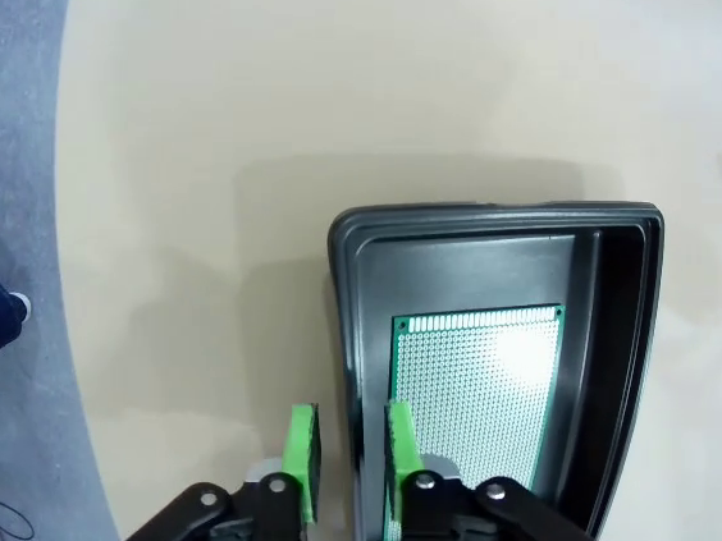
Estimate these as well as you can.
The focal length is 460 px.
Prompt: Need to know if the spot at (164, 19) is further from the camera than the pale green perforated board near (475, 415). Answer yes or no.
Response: No.

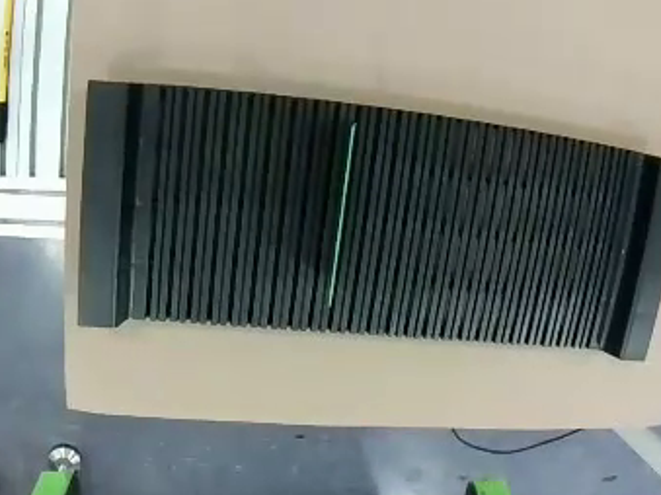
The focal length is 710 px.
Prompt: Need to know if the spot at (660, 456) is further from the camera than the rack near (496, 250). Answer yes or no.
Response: Yes.

